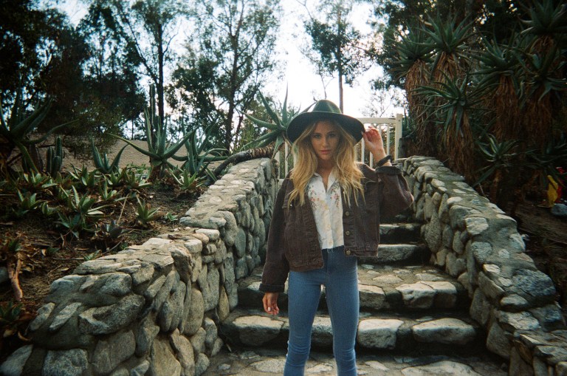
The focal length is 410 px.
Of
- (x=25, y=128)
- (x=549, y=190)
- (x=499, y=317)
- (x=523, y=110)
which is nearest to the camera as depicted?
(x=499, y=317)

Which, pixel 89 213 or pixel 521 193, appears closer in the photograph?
pixel 89 213

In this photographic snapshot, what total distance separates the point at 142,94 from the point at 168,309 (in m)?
15.5

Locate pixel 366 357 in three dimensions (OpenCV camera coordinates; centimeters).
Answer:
(67, 136, 331)

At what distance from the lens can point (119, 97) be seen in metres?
15.9

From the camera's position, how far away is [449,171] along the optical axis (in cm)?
512

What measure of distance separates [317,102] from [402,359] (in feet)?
7.23

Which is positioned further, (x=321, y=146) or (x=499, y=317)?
(x=499, y=317)

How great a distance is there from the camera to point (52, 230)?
308cm

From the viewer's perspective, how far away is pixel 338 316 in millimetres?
2107

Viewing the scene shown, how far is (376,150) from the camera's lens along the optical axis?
2145 millimetres

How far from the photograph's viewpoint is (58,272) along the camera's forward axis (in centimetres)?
264

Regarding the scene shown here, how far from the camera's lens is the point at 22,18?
7.27 metres

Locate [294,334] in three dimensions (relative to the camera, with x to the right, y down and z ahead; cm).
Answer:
(6, 75, 213)

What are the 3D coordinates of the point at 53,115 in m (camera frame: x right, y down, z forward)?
(-5.29, -1.67, 9.52)

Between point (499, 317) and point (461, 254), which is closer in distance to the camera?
point (499, 317)

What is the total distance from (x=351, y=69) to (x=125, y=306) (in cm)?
1535

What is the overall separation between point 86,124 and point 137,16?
10.6 meters

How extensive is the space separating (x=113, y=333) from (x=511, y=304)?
2.64m

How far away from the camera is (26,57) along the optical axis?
764 cm

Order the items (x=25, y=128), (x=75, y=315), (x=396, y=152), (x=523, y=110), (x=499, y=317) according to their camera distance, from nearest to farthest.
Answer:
1. (x=75, y=315)
2. (x=499, y=317)
3. (x=25, y=128)
4. (x=523, y=110)
5. (x=396, y=152)

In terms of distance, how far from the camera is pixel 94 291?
6.98 ft

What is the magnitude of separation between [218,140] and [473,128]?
11.8 meters
